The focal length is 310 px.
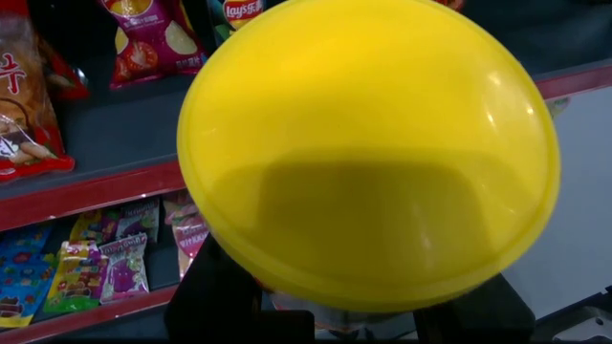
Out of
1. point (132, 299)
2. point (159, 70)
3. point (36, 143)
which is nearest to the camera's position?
point (36, 143)

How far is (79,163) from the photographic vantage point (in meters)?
0.392

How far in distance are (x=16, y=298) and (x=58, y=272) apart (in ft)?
0.334

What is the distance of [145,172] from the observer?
385 mm

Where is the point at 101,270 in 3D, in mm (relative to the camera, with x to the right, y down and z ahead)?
(-474, 216, 702)

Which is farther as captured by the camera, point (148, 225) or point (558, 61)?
point (148, 225)

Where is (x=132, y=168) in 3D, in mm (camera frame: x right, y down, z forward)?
(-220, -9, 384)

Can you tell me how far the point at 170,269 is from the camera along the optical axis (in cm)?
72.5

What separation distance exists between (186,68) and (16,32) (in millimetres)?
211

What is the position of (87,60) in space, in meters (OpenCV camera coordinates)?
(-0.386, -0.201, 0.534)

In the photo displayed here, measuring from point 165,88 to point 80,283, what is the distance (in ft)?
1.702

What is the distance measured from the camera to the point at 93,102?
47.4cm

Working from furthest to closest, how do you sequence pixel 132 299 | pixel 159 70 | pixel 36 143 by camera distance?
pixel 132 299 > pixel 159 70 > pixel 36 143

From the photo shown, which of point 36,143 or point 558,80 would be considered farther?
point 558,80

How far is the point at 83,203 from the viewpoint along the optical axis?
0.390 meters

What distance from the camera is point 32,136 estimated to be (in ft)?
1.221

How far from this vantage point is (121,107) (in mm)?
465

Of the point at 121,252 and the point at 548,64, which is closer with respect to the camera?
the point at 548,64

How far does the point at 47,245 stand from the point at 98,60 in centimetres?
51.0

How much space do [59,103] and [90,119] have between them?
0.265ft

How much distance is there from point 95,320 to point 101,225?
8.75 inches

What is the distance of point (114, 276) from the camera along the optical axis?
693 mm

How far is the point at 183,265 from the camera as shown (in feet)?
2.361
